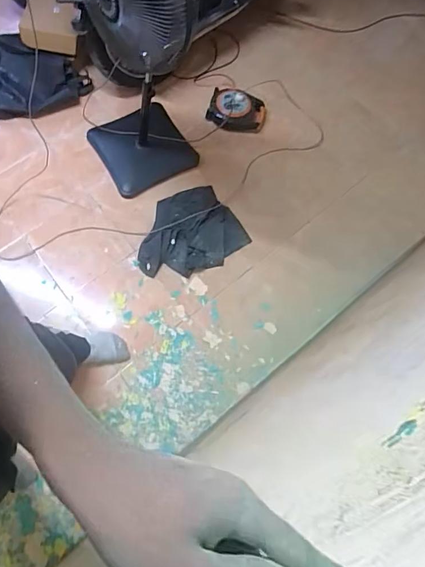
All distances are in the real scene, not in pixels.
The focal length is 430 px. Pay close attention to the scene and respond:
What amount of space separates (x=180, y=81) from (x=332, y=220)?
87.4 cm

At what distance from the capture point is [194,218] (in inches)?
63.83

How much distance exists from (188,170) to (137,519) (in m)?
1.542

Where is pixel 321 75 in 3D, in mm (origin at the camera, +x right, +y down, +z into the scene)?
(514, -1033, 2071)

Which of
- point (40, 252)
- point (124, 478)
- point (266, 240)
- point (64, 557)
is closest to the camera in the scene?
point (124, 478)

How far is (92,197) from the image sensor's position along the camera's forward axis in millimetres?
1565

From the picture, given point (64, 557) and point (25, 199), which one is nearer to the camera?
point (64, 557)

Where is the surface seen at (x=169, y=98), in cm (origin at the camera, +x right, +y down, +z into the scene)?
(-18.9, -81.5, 174.4)

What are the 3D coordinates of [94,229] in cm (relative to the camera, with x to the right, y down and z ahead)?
(-44.6, -21.2, 153.6)

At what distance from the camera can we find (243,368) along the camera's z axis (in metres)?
1.510

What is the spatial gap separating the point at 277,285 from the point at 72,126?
1.020 meters

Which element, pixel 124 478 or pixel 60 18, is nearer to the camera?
pixel 124 478

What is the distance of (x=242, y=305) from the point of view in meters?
1.586

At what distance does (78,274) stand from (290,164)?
3.167 ft

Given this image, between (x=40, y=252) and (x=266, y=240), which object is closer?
(x=40, y=252)

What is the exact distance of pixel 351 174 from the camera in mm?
1817

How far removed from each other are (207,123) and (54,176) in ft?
2.245

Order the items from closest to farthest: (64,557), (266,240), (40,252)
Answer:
(64,557)
(40,252)
(266,240)

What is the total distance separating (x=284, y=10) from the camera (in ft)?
7.039

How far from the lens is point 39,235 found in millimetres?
1488

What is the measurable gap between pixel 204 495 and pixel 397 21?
2644 mm

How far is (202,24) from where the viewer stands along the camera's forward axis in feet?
5.427

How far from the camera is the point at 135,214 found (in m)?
1.580
